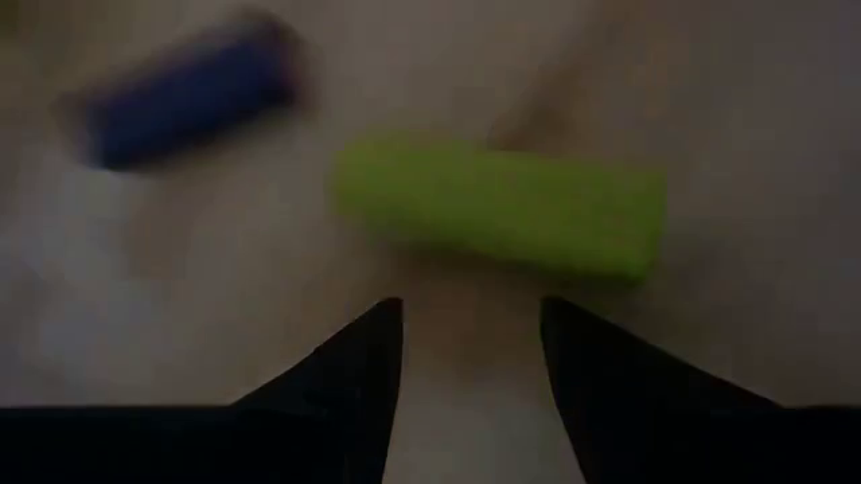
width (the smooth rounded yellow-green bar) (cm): 2.5
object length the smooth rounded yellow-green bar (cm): 7.8
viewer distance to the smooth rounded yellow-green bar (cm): 10.0
